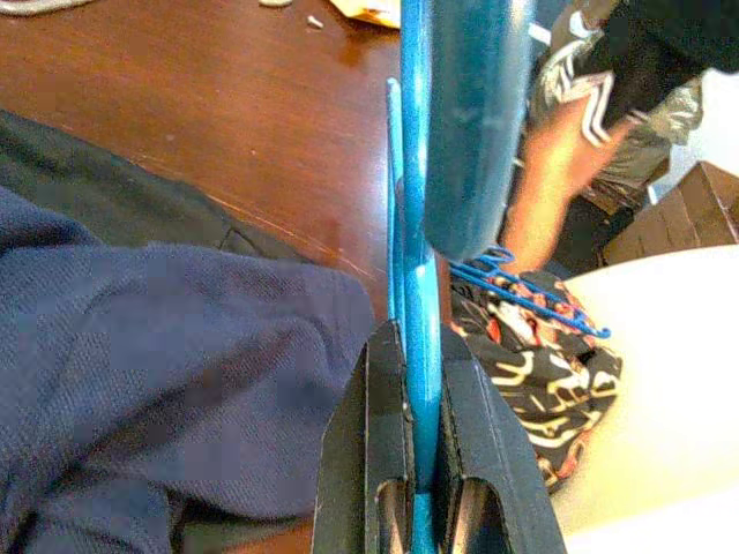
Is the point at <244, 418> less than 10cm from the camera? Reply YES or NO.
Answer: NO
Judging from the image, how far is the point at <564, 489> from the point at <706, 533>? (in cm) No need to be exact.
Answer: 13cm
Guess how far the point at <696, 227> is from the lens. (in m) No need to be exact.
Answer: 1.17m
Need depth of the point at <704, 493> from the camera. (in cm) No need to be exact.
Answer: 32cm
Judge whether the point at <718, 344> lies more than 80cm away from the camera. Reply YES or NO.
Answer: NO
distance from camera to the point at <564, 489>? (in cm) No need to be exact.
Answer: 42cm
